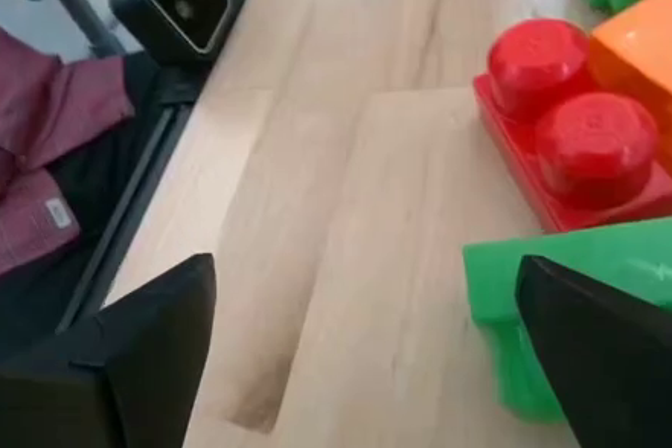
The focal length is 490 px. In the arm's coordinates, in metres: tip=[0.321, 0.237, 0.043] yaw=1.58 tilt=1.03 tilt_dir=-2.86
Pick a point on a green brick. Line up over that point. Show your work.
Green brick: pixel (652, 259)
Spot straight below the gripper: (424, 333)
Gap right in the picture ~ 0.056 m
Gap up in the picture ~ 0.000 m
Picture right, in the arm's axes = (cos(yaw), sin(yaw)) = (cos(1.58), sin(1.58)) = (-0.009, 1.000)
Picture up, in the arm's axes = (-sin(yaw), cos(yaw)) = (-1.000, -0.009)
Move = gap right * picture right + gap up * picture up = 0.056 * (-0.009, 1.000) + 0.000 * (-1.000, -0.009) = (-0.001, 0.056) m
Target = tip + move = (0.321, 0.237) + (-0.001, 0.056) = (0.320, 0.293) m
Distance to move = sqrt((-0.001)**2 + 0.056**2) = 0.056 m
Lined up before moving (within 0.02 m)? 0.056 >= 0.02, so no
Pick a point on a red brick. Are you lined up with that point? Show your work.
Red brick: pixel (576, 128)
Spot straight below the gripper: (424, 333)
Gap right in the picture ~ 0.049 m
Gap up in the picture ~ 0.032 m
Picture right, in the arm's axes = (cos(yaw), sin(yaw)) = (cos(1.58), sin(1.58)) = (-0.009, 1.000)
Picture up, in the arm's axes = (-sin(yaw), cos(yaw)) = (-1.000, -0.009)
Move = gap right * picture right + gap up * picture up = 0.049 * (-0.009, 1.000) + 0.032 * (-1.000, -0.009) = (-0.032, 0.049) m
Target = tip + move = (0.321, 0.237) + (-0.032, 0.049) = (0.289, 0.286) m
Distance to move = sqrt((-0.032)**2 + 0.049**2) = 0.059 m
Lined up (within 0.02 m)? 0.059 >= 0.02, so no
